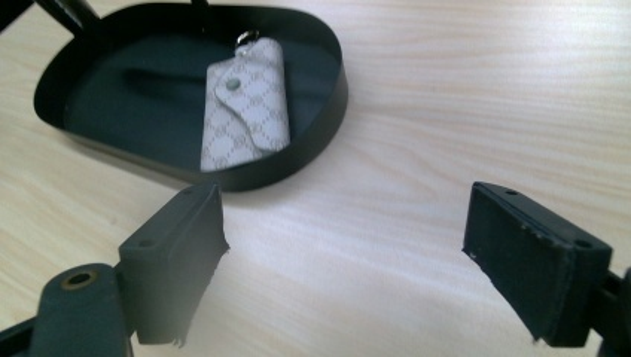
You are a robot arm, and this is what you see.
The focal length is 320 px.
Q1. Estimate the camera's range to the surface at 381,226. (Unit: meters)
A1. Somewhere near 0.18 meters.

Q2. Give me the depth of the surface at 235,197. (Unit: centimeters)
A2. Around 22 centimeters.

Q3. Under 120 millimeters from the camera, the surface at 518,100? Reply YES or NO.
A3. NO.

